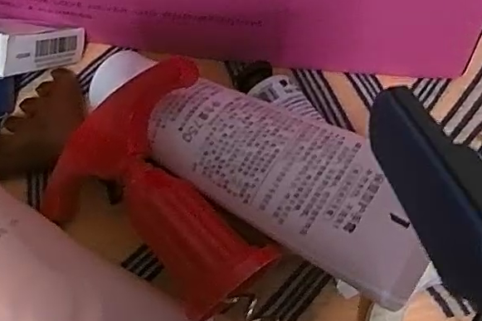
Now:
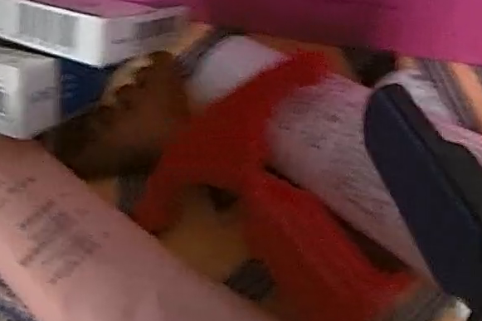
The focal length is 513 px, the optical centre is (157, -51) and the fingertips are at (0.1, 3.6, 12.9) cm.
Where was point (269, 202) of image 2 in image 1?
[149, 190]
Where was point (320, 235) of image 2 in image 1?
[195, 217]
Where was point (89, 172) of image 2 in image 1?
out of view
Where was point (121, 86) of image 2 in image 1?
[27, 99]
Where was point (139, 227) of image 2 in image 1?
[45, 218]
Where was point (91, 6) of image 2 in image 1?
out of view
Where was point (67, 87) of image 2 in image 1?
out of view
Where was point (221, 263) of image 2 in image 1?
[119, 248]
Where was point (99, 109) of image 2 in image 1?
[9, 119]
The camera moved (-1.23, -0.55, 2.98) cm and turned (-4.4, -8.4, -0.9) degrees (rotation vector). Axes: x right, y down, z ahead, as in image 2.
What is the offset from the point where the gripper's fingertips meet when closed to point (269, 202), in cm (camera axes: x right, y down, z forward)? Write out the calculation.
Match in image 1: (149, 190)
Lens distortion: too large to triangulate
Depth by eye ≈ 13.1 cm
Right of the camera ≈ 3.2 cm
Down from the camera ≈ 7.2 cm
Offset = (right, down, depth) - fingertips = (3.2, 7.2, 13.1) - (0.1, 3.6, 12.9) = (3.1, 3.6, 0.2) cm
If I closed now, would that point be between the fingertips? no
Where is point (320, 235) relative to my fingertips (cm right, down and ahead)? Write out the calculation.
Match in image 1: (195, 217)
Lens distortion: too large to triangulate
Depth by eye ≈ 11.9 cm
Right of the camera ≈ 4.4 cm
Down from the camera ≈ 7.8 cm
Offset = (right, down, depth) - fingertips = (4.4, 7.8, 11.9) - (0.1, 3.6, 12.9) = (4.3, 4.2, -1.0) cm
If I closed now, would that point be between the fingertips? no
